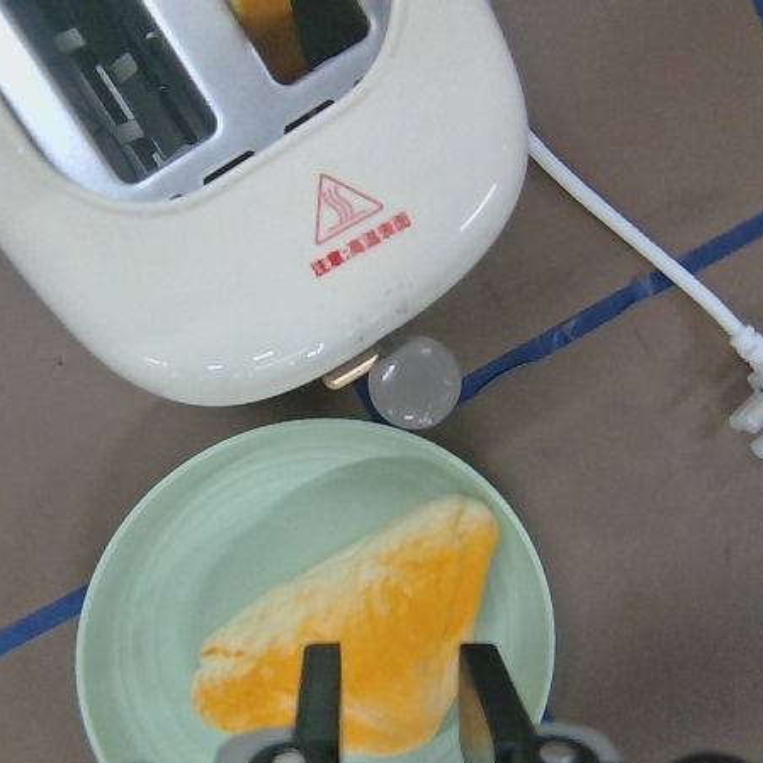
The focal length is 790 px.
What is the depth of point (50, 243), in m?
0.174
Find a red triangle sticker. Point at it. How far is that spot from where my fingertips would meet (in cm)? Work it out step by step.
Where the fingertips would meet: pixel (401, 697), depth ~ 16.0 cm
Red triangle sticker: pixel (344, 204), depth ~ 17.9 cm
Ahead = object depth - fingertip depth = 17.9 - 16.0 = 1.9 cm
Right of the fingertips ~ -1.2 cm
Down from the fingertips ~ -10.5 cm
Total distance = sqrt(ahead**2 + right**2 + down**2) = sqrt(1.9**2 + (-1.2)**2 + (-10.5)**2) = 10.7 cm
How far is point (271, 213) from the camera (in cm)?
17.7
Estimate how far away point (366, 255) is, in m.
0.180
